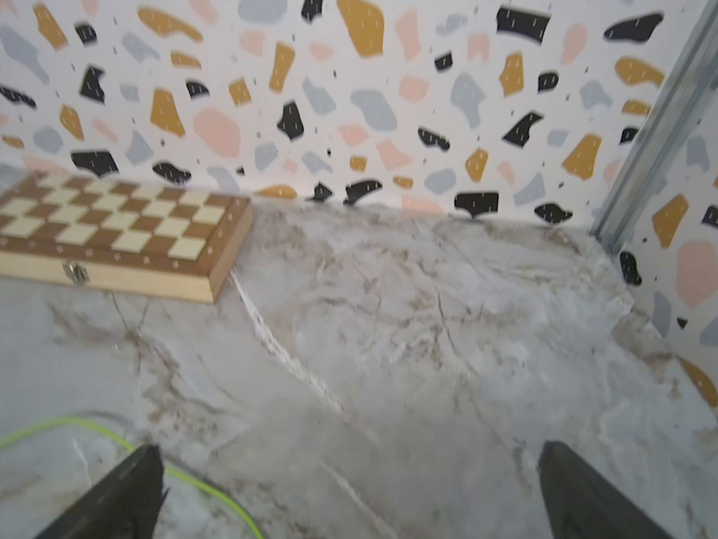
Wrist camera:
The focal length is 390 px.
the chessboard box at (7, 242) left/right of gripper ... Left.
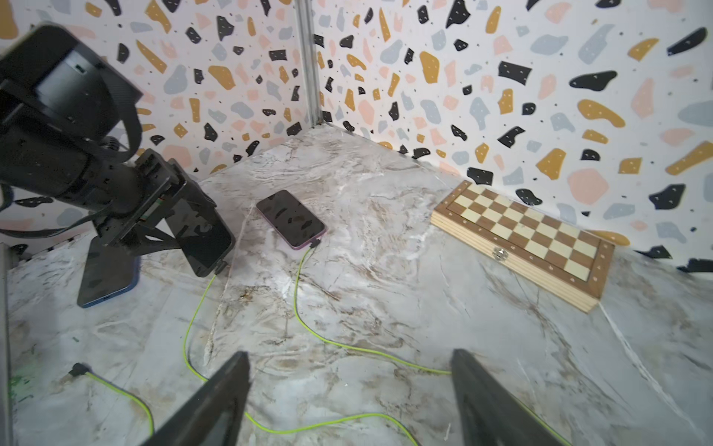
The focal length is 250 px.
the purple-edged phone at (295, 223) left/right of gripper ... Left.
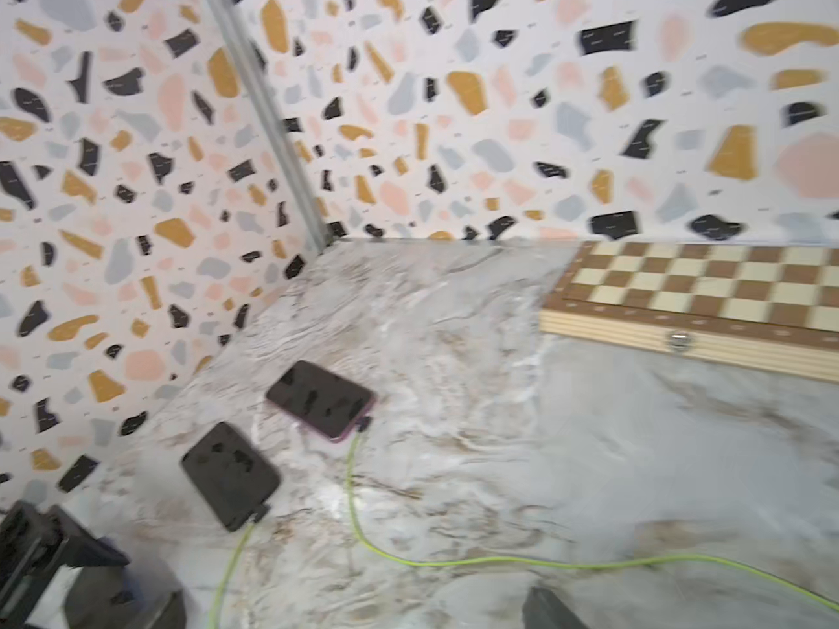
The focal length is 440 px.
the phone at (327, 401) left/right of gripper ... Left.
